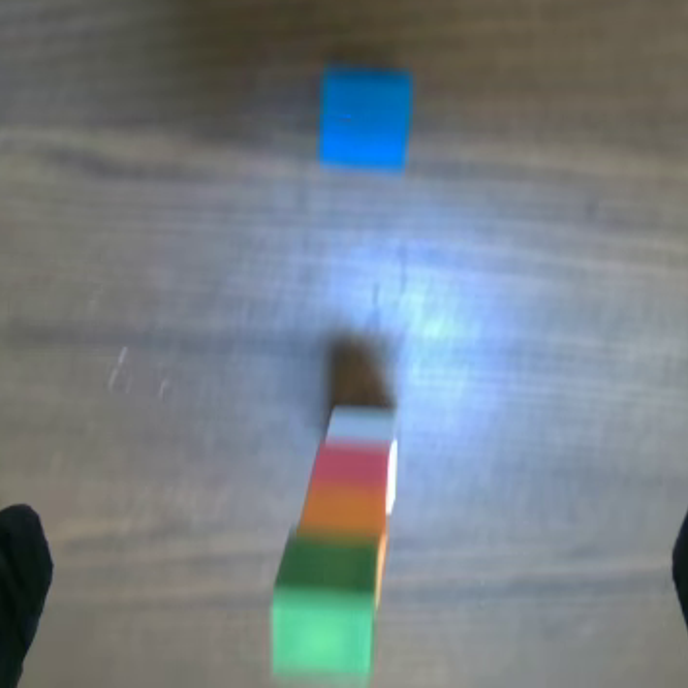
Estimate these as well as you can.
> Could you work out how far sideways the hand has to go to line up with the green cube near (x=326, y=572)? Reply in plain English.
That's 0.7 centimetres to the left.
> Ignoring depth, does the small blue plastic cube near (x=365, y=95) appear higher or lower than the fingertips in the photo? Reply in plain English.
In the photo, the small blue plastic cube near (x=365, y=95) appears higher than the fingertips.
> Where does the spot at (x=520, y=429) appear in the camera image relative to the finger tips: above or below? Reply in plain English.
The spot at (x=520, y=429) appears above the finger tips in the camera image.
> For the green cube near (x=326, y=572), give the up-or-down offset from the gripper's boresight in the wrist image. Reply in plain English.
Jog 5.9 centimetres down.
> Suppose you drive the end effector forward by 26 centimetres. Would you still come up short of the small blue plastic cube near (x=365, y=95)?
No
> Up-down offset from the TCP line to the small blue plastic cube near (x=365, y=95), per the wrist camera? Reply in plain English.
Estimate: 5.0 centimetres up.
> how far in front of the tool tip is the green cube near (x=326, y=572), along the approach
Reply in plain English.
Approx. 4.6 centimetres.
